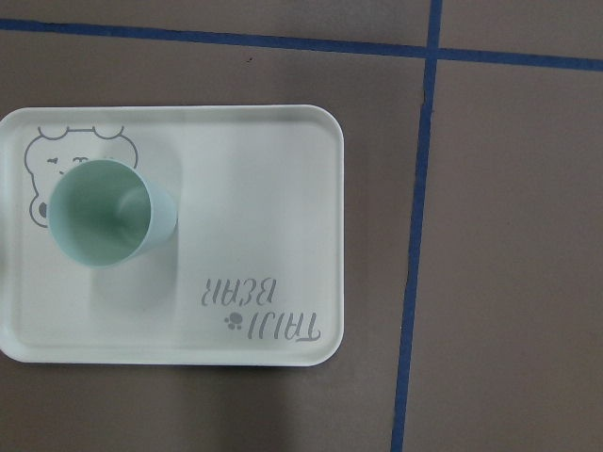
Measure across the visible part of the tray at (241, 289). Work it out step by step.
True size ≈ 22.5 cm
Opposite edges: (171, 107), (171, 363)
Size in the image = 363 − 107 = 256 px
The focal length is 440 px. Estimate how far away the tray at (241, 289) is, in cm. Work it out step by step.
Depth = focal length × true size ÷ size in the image = 440 × 22.5 ÷ 256 = 38.7 cm
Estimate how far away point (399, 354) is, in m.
0.379
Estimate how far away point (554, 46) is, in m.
0.377
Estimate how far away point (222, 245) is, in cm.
38.4
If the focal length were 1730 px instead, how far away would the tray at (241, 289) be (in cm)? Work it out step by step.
Depth = focal length × true size ÷ size in the image = 1730 × 22.5 ÷ 256 = 152.1 cm
